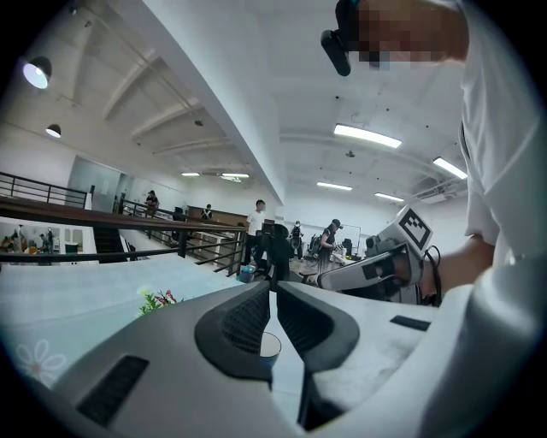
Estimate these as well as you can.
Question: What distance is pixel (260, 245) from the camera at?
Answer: The depth is 237.8 centimeters.

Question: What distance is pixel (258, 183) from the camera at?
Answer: The depth is 555.7 centimeters.

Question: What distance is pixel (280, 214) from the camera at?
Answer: The depth is 547.4 centimeters.

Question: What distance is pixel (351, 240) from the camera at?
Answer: The depth is 483.3 centimeters.

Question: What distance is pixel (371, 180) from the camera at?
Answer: The depth is 393.1 centimeters.

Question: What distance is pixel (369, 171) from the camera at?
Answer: The depth is 351.4 centimeters.

